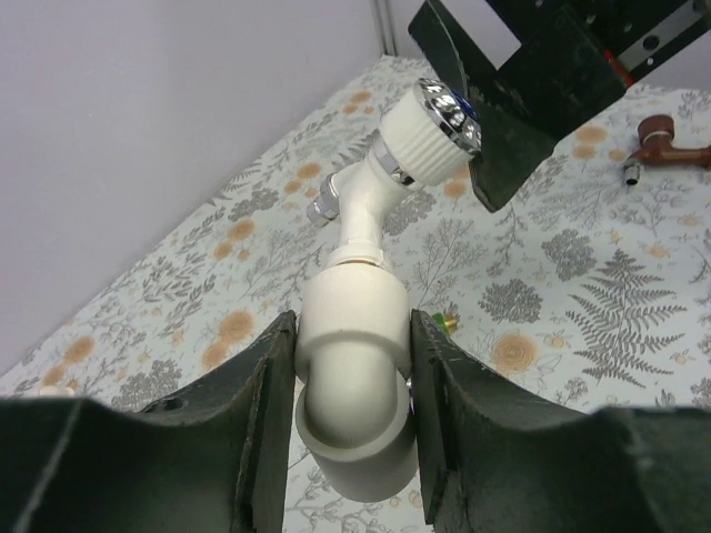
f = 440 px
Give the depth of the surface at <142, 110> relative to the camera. 58.8 centimeters.
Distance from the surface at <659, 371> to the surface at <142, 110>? 67.0 centimeters.
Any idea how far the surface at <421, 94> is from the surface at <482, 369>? 10.9 centimeters.
